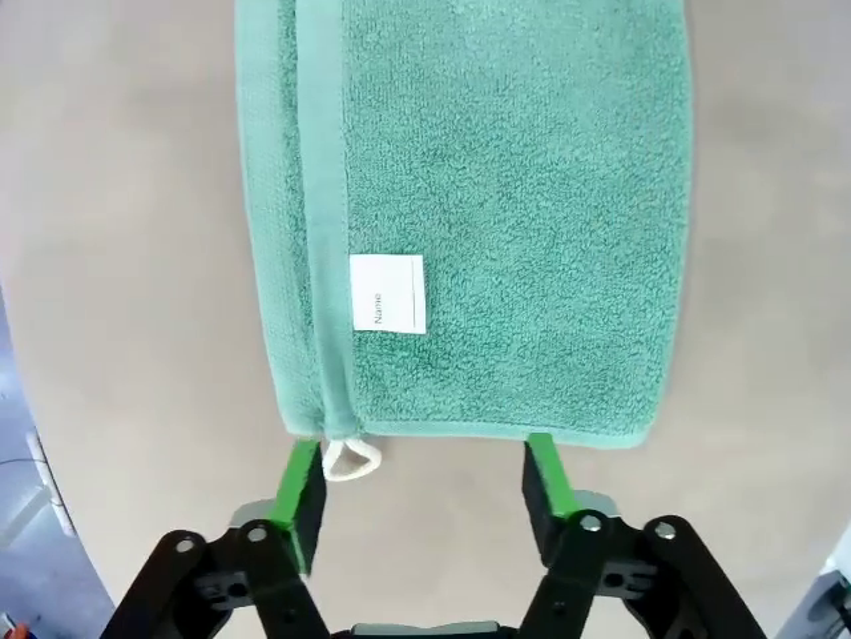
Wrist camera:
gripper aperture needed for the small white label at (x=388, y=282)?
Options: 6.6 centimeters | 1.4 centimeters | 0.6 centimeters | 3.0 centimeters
3.0 centimeters

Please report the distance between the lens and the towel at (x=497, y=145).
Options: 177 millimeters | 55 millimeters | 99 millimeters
177 millimeters

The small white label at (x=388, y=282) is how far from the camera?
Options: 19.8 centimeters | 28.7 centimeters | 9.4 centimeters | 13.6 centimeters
19.8 centimeters

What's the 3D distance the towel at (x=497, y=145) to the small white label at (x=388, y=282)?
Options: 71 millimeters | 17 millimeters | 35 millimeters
71 millimeters

